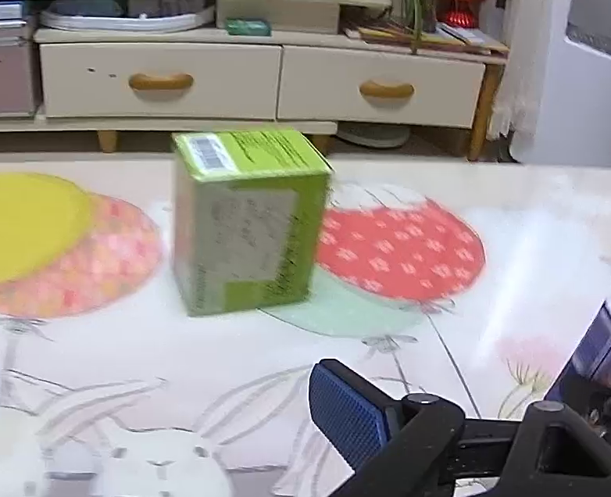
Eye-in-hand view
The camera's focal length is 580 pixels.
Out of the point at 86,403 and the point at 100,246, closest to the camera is the point at 86,403.
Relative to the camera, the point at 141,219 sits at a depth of 359 mm.
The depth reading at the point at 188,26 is 1188 mm.
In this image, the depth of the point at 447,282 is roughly 354 mm.
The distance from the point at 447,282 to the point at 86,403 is 222 mm.
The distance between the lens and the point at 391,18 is 1314 mm.
